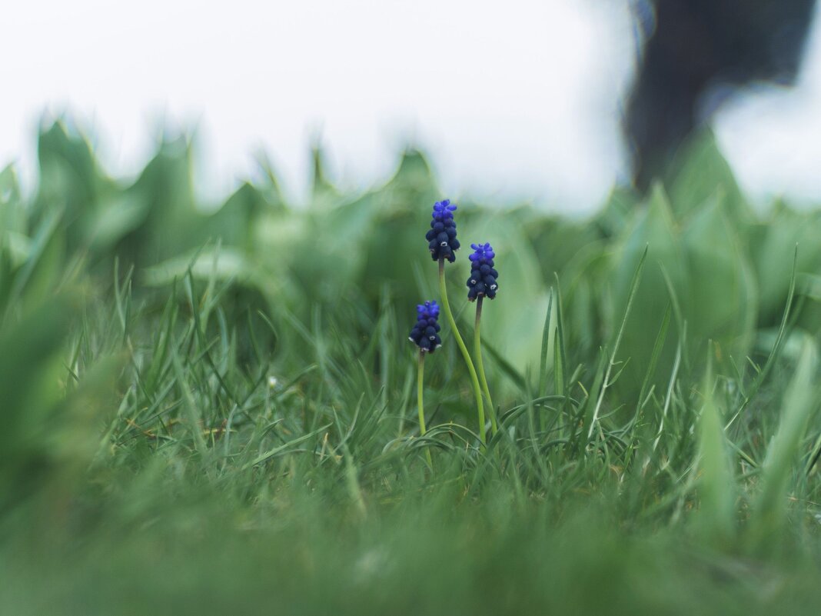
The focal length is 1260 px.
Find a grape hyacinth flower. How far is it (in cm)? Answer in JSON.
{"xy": [480, 291], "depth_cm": 72.9}
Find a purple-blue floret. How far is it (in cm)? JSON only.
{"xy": [443, 232], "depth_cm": 73.2}
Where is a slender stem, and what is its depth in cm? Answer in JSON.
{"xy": [462, 349], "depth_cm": 71.0}
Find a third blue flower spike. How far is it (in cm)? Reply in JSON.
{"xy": [482, 273], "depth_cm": 72.7}
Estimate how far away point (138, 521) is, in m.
0.626
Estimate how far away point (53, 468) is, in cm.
61.4
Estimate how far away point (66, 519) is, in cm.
62.3
